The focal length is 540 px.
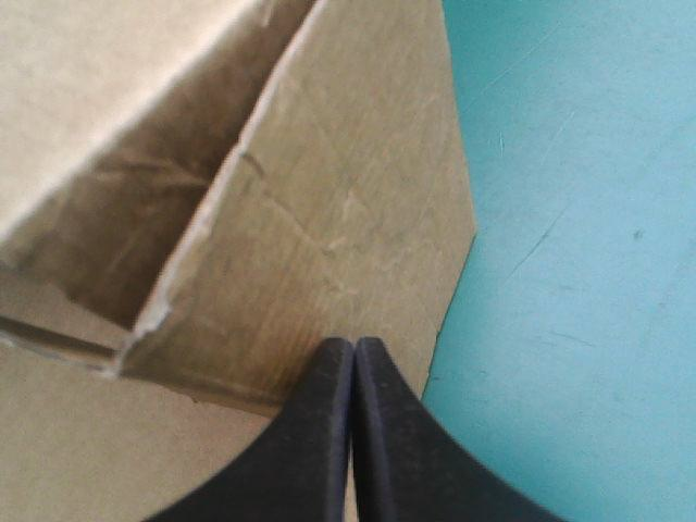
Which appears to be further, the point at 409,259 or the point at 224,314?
the point at 409,259

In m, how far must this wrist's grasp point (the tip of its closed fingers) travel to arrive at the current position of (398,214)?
0.045

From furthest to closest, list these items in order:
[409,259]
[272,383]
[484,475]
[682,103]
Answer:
[682,103] > [409,259] > [272,383] > [484,475]

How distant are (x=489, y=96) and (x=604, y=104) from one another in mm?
54

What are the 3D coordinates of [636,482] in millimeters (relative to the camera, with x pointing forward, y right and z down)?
(204, 109, 93)

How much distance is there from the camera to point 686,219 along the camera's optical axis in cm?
23.4

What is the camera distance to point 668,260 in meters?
0.230

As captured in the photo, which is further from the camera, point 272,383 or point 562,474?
point 562,474

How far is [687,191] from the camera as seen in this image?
238 millimetres

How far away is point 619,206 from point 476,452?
12.6cm

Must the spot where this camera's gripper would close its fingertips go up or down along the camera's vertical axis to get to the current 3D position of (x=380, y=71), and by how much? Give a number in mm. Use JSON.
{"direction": "up", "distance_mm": 65}

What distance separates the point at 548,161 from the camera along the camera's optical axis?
0.851 feet

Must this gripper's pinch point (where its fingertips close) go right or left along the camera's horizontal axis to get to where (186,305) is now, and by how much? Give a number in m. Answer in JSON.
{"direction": "left", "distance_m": 0.025}

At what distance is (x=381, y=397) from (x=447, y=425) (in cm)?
15.2

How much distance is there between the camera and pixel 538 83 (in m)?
0.275

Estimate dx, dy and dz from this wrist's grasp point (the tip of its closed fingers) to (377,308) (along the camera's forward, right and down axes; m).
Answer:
(0.029, 0.007, -0.012)

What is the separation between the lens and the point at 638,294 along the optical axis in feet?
0.749

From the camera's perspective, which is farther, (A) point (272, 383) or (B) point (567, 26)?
(B) point (567, 26)

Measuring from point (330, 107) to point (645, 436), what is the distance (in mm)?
191

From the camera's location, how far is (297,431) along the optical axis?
3.19 inches

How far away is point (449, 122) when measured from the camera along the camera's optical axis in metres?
0.159

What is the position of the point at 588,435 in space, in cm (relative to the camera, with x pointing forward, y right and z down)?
(21.4, 9.5, 7.9)

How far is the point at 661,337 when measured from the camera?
22.0 cm

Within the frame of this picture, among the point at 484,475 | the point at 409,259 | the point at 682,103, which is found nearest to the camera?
the point at 484,475

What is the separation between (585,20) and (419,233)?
0.188 m

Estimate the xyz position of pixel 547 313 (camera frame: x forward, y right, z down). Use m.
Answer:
(0.235, 0.087, 0.034)

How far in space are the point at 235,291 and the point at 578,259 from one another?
0.638 feet
